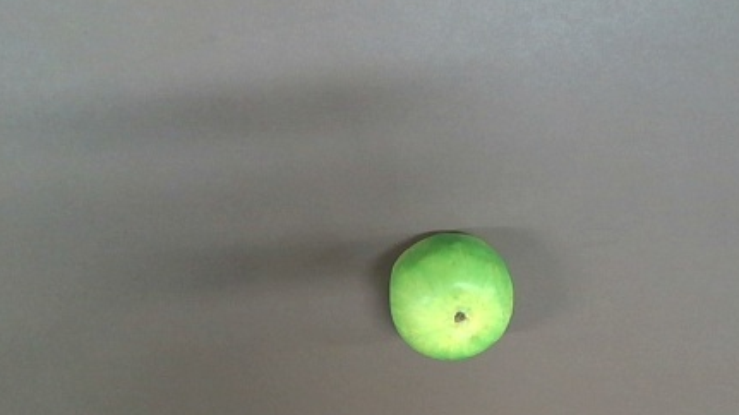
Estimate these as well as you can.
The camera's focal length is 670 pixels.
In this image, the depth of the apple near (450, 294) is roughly 39.3 cm.
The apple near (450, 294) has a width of 7.7 cm.
